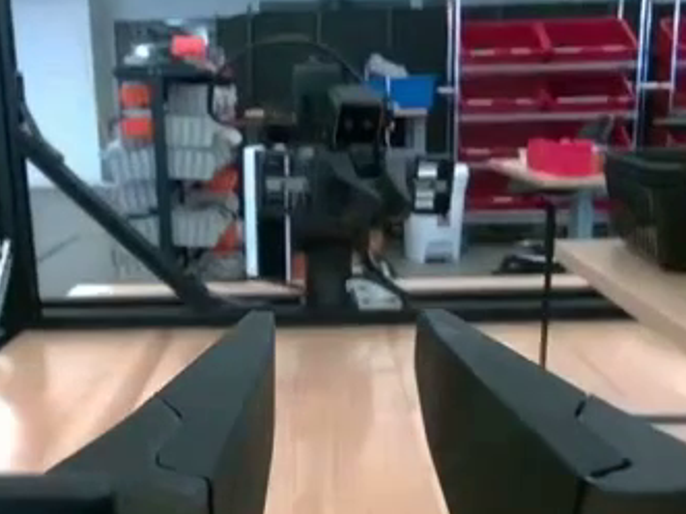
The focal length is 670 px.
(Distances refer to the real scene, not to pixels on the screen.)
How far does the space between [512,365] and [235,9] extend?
16.470 feet

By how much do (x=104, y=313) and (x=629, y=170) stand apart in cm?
58.1

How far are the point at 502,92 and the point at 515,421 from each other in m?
4.491

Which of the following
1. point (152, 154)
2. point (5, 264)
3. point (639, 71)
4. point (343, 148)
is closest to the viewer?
point (343, 148)

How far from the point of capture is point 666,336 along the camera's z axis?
1.165 ft

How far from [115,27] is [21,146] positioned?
173.15 inches

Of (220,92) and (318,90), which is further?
(220,92)

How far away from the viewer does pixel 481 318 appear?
78.6 cm

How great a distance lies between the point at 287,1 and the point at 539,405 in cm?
503.4

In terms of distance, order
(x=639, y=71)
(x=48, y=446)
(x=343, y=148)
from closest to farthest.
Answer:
(x=48, y=446), (x=343, y=148), (x=639, y=71)

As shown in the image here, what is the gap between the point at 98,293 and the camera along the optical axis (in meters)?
0.854

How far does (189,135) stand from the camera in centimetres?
287.3

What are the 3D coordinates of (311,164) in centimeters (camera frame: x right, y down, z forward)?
(-2.8, -8.1, 58.2)

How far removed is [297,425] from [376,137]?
26.3 centimetres

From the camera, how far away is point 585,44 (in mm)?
4310

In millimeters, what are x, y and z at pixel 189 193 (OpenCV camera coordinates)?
(-723, -297, 3076)

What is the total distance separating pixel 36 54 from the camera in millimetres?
4556

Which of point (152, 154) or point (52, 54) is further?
point (52, 54)

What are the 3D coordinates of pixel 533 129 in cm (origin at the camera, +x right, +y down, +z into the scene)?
(120.4, -82.0, 436.1)

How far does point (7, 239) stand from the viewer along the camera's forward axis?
2.372 ft

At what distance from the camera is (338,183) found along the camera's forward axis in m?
0.573

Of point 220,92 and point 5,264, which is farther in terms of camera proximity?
point 220,92

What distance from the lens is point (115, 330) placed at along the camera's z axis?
30.20 inches
